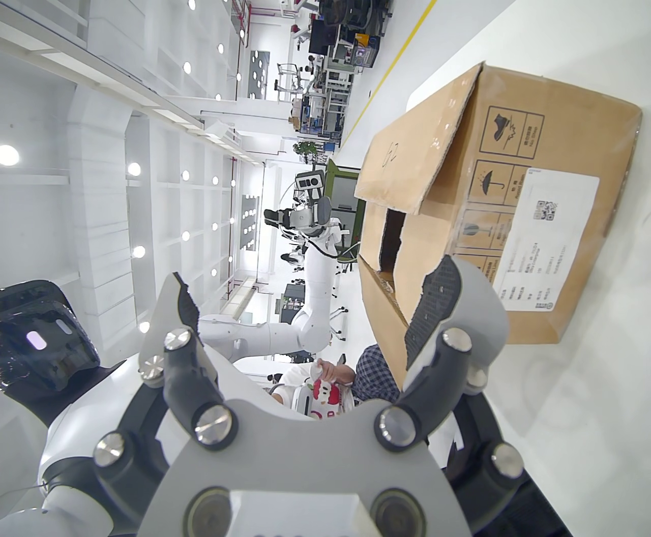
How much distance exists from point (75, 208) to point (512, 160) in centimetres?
486.9

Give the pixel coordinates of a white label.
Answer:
[555, 229]

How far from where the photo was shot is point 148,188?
4.48 m

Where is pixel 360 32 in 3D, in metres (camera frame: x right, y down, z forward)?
(0.687, -3.425, 3.438)

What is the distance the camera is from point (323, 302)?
73.8 centimetres

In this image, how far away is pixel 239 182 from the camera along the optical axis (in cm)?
698.2

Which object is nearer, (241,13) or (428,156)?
(428,156)

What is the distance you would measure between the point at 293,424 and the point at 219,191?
292.09 inches

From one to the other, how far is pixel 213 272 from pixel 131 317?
7.866 feet

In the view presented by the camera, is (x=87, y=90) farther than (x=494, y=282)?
Yes

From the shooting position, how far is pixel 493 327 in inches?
2.90

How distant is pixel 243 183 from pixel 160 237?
2.85 meters

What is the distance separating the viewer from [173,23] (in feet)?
13.29

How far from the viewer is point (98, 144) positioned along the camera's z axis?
3.43 metres

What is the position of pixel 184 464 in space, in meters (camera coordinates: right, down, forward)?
(-0.028, 0.045, 0.051)

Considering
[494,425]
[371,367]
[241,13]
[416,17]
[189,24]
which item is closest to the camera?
[494,425]

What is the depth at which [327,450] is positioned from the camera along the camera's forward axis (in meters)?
0.06

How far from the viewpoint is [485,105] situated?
0.552 ft
